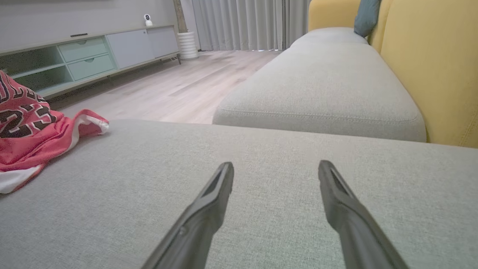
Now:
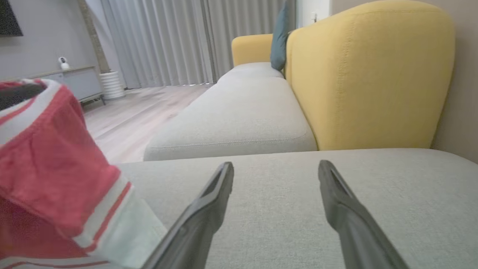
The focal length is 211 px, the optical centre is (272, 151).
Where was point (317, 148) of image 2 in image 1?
[427, 139]
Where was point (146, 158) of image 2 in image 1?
[215, 121]
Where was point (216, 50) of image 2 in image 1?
[291, 13]
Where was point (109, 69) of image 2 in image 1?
[186, 29]
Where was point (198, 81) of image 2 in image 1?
[267, 47]
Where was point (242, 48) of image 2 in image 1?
[320, 10]
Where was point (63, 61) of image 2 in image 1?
[147, 18]
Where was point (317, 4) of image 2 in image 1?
out of view
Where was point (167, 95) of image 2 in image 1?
[236, 59]
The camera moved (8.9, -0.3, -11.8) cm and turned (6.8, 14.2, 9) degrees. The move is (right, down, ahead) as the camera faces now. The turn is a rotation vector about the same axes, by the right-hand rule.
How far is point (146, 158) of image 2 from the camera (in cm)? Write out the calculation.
Match in image 1: (215, 121)
Lens distortion: small
With the camera's turn undone = (215, 121) rotated by (-6.8, -14.2, -9) degrees = (152, 159)
Shift in x = 152 - 146 = 6 px, too small to triangulate
Depth ≈ 66.0 cm
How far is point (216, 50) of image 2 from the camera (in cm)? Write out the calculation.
Match in image 1: (291, 13)
Lens distortion: small
With the camera's turn undone = (291, 13) rotated by (-6.8, -14.2, -9) degrees = (220, 47)
Shift in x = 220 - 216 = 4 px, too small to triangulate
Depth ≈ 348.9 cm
